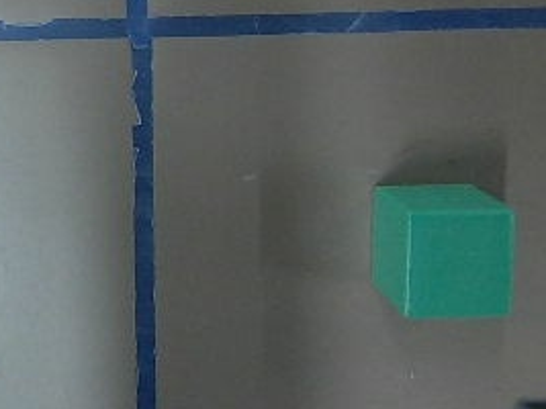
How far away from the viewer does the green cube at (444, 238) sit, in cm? That's 41.7 centimetres.
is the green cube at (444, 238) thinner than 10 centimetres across Yep.
